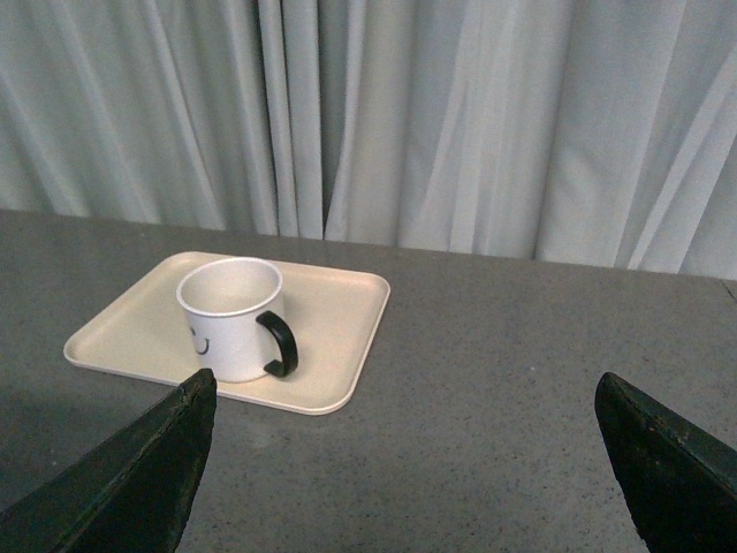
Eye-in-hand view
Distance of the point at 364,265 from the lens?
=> 62.7 cm
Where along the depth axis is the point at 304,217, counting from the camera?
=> 67.7 cm
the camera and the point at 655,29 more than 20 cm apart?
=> yes
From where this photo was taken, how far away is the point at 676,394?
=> 41.5 cm
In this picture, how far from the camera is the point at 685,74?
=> 45.6 cm
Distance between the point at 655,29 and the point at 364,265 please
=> 40.4 cm
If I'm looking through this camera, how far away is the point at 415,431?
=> 38.6 cm
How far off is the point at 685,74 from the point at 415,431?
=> 44.1 cm
